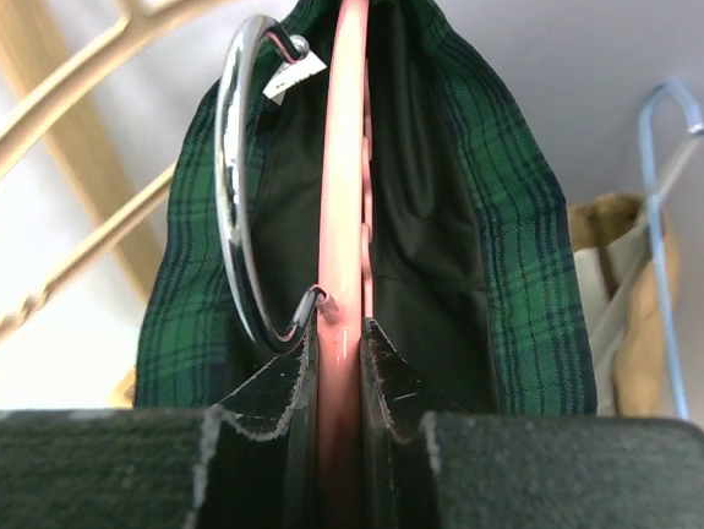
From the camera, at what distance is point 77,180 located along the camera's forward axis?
398mm

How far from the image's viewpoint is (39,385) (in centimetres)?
64.1

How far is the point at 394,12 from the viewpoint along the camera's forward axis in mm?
212

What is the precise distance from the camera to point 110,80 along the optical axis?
43.5 centimetres

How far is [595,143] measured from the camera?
0.36 m

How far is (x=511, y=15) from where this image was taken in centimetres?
32.0

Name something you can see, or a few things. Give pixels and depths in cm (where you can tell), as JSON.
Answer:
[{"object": "pink hanger", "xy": [342, 162]}, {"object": "blue wire hanger", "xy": [651, 223]}, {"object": "green plaid skirt", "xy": [523, 223], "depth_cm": 22.4}]

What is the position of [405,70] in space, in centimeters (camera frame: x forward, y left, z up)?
(21.9, -2.4, 8.9)

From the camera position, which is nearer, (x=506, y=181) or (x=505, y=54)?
(x=506, y=181)

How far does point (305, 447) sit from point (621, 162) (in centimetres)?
36.5

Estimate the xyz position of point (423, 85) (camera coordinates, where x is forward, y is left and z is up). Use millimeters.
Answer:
(226, -33, 85)

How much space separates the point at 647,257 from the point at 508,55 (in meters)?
0.17

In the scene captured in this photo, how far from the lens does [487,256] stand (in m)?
0.22

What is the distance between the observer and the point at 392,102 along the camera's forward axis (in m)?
0.22

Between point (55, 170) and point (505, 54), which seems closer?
point (505, 54)

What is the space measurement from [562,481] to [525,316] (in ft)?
0.63

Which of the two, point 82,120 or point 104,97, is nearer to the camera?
point 82,120

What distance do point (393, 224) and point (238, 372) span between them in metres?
0.09
